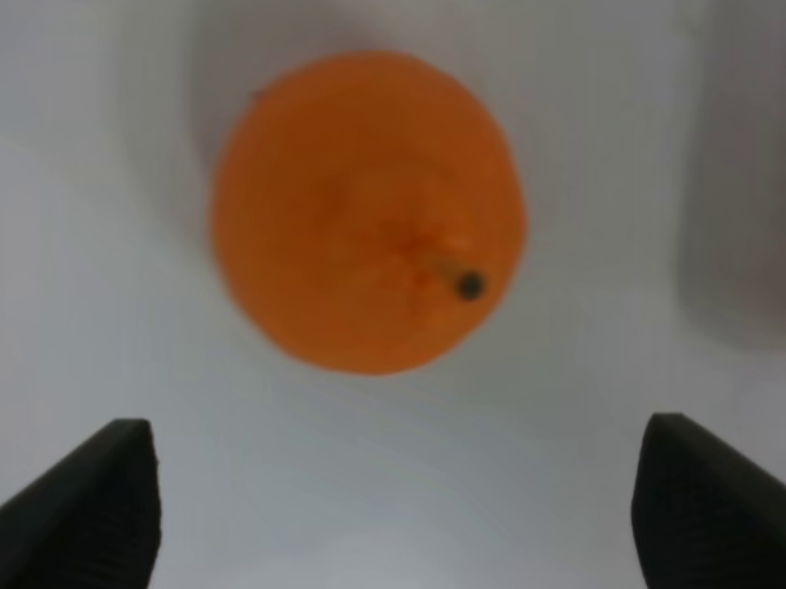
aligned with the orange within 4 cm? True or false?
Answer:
True
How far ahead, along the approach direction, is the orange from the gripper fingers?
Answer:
Around 7.7 cm
